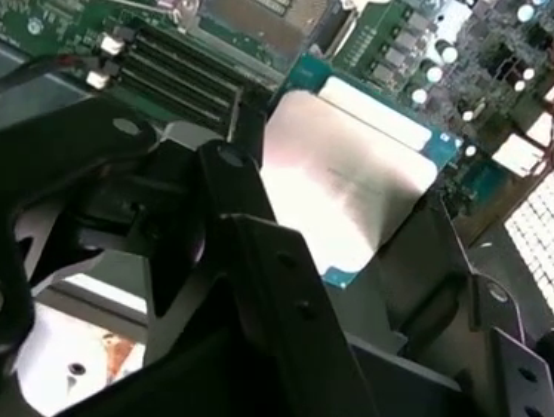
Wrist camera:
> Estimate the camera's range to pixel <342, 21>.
From the lens, pixel <342, 21> is about 295 mm away.
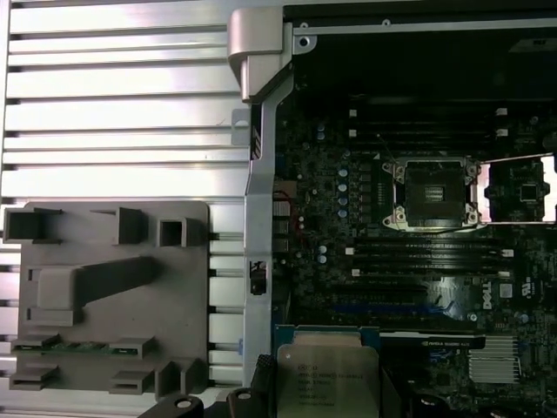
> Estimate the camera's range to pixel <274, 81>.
From the lens, pixel <274, 81> is about 218 mm away.
